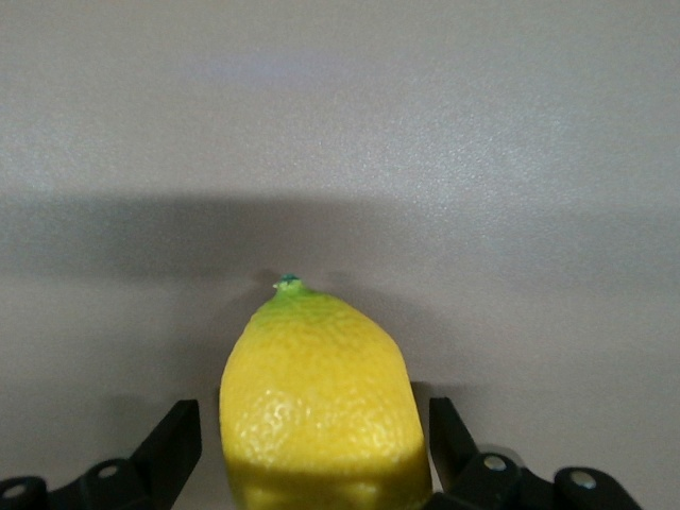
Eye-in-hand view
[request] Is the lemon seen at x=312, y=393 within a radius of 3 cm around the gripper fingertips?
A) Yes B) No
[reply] B) No
